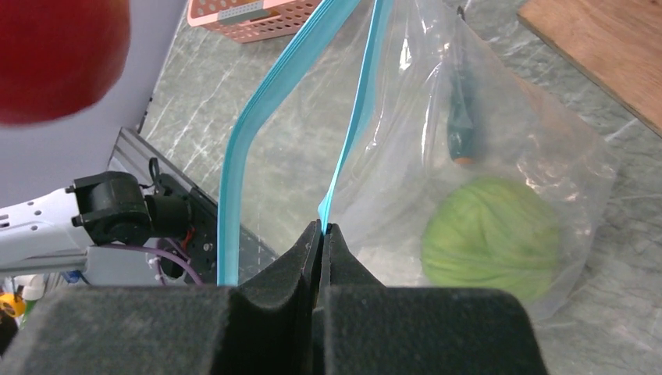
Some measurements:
Is the distance from the camera to the green fruit @ (492, 238) smaller than the distance from the camera to point (13, 197)? (Y/N) Y
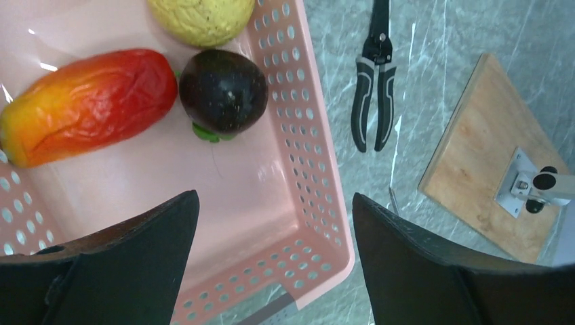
Is the distance from the camera to point (420, 286) smaller than the distance from the camera to the dark purple fruit @ (222, 91)? (Y/N) Y
